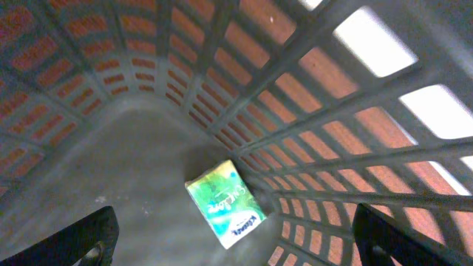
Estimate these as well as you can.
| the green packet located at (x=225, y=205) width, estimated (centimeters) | 5.2 |
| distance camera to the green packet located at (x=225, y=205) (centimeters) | 24.2 |
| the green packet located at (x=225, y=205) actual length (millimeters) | 76 |
